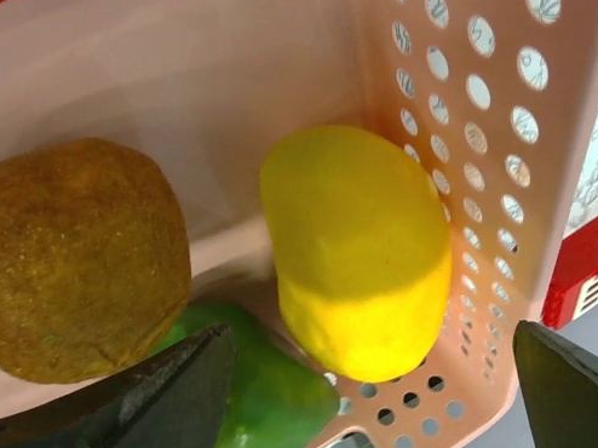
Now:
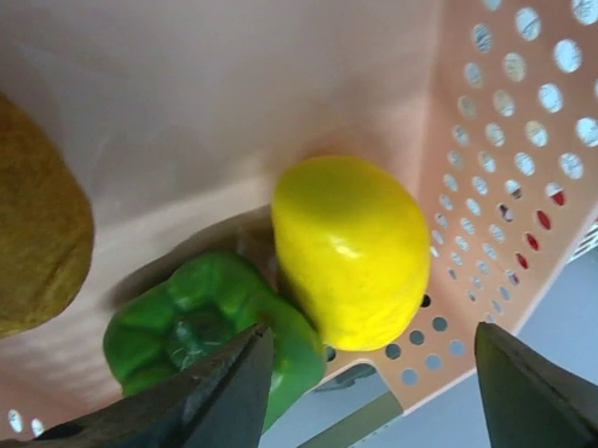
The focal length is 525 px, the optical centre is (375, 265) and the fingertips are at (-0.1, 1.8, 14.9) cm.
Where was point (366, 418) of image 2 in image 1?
out of view
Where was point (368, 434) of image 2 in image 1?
out of view
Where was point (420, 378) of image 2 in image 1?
[416, 445]
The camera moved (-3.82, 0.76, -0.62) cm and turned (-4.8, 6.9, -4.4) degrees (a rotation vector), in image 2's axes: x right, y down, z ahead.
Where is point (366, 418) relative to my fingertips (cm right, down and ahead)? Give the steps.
In image 1: out of view, so can't triangulate
Depth ≈ 25.0 cm
Right of the camera = (x − centre x) × depth / focal length = (366 − 375) × 25.0 / 525 = -0.4 cm
Down from the camera = (y − centre y) × depth / focal length = (418 − 265) × 25.0 / 525 = 7.3 cm
Offset = (right, down, depth) − fingertips = (-0.4, 7.3, 25.0) − (-0.1, 1.8, 14.9) = (-0.3, 5.5, 10.1) cm
Would the fingertips close on that exact spot? no
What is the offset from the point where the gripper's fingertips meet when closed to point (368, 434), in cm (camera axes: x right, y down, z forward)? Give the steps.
In image 1: out of view, so can't triangulate
Depth ≈ 24.8 cm
Right of the camera = (x − centre x) × depth / focal length = (368 − 375) × 24.8 / 525 = -0.3 cm
Down from the camera = (y − centre y) × depth / focal length = (434 − 265) × 24.8 / 525 = 8.0 cm
Offset = (right, down, depth) − fingertips = (-0.3, 8.0, 24.8) − (-0.1, 1.8, 14.9) = (-0.2, 6.2, 9.9) cm
Would the fingertips close on that exact spot? no
